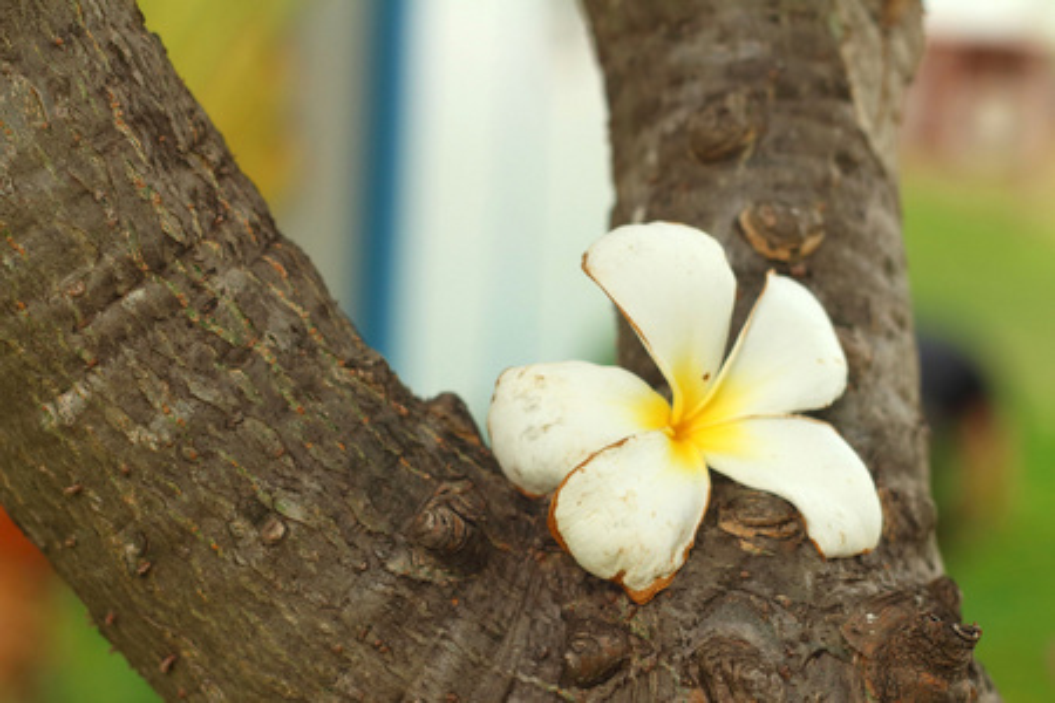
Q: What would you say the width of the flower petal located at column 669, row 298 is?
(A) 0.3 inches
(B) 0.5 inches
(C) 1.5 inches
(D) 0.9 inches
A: (D) 0.9 inches
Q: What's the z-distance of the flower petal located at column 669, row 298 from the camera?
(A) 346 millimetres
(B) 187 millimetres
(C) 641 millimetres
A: (A) 346 millimetres
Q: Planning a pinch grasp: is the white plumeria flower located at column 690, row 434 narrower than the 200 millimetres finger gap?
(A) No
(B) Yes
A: (B) Yes
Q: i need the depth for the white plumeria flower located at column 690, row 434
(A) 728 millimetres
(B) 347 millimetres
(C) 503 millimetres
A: (B) 347 millimetres
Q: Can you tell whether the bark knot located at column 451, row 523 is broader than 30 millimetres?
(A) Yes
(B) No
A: (B) No
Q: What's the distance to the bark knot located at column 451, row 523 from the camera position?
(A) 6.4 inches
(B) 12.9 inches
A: (B) 12.9 inches
